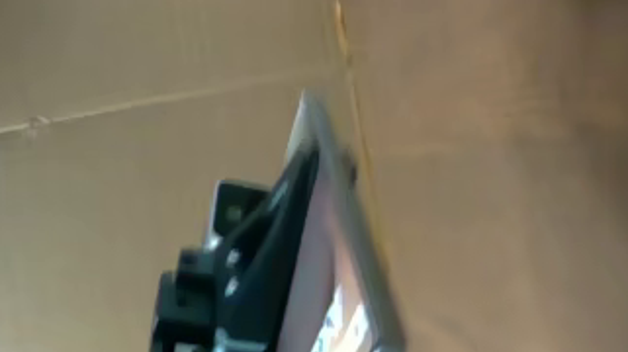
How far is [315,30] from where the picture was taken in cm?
83.2

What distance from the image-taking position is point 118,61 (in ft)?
2.548

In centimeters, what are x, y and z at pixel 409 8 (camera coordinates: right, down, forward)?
(8.9, -15.9, 63.8)

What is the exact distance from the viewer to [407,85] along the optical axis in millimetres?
676

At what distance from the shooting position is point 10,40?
748mm

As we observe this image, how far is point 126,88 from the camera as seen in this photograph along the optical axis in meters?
0.778

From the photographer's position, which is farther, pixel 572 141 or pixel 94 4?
pixel 94 4

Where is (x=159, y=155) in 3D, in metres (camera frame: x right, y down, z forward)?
(-0.195, -0.026, 0.786)

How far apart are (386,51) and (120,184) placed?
13.96 inches

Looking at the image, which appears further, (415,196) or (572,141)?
(415,196)

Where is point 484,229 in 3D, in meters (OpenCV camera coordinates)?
(0.143, 0.047, 0.569)

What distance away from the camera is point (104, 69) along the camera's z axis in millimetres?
773

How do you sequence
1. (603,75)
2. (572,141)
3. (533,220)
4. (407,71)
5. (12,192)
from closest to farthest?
(603,75) < (572,141) < (533,220) < (407,71) < (12,192)

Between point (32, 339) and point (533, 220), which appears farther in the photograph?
point (32, 339)

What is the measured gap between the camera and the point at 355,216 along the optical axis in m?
0.200

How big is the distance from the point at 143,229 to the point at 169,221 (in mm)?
34

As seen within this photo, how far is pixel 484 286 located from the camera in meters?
0.587

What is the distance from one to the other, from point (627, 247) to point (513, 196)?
0.123 metres

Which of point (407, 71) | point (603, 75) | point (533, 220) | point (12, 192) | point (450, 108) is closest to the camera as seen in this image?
point (603, 75)

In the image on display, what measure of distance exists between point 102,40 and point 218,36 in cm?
14.4

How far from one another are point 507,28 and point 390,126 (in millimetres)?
275

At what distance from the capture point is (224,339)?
9.75 inches

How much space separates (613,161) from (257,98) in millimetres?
493
